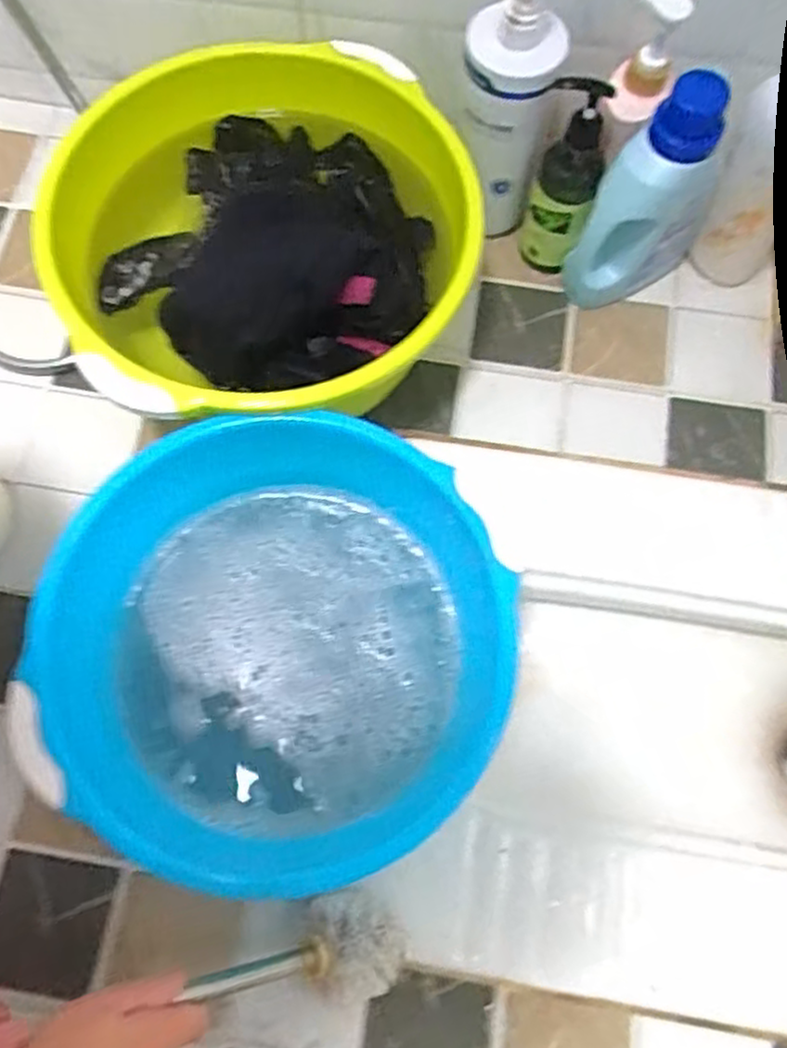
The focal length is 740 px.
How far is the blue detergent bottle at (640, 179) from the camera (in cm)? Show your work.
Edges: (709, 68), (598, 307)
Actual size ≈ 23.7 cm
Apparent size = √((709 - 598)² + (307 - 68)²) = 264 px
Distance = focal length × actual size / apparent size = 740 × 23.7 / 264 = 66.4 cm
